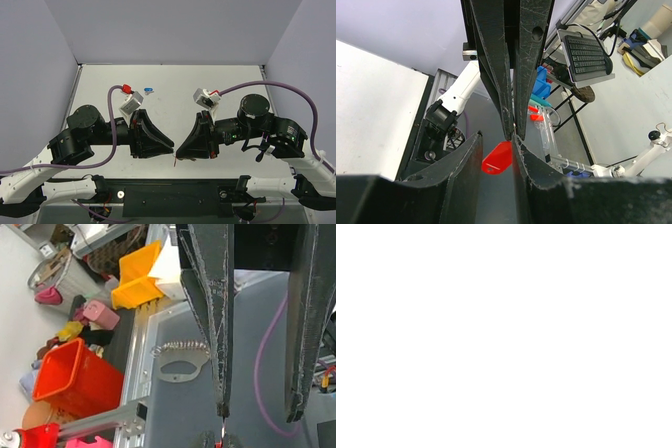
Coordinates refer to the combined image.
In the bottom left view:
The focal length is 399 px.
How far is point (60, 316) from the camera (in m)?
2.838
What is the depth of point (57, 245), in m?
2.856
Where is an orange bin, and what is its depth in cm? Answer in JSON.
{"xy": [77, 376], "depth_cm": 190.5}
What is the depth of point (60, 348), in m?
2.107
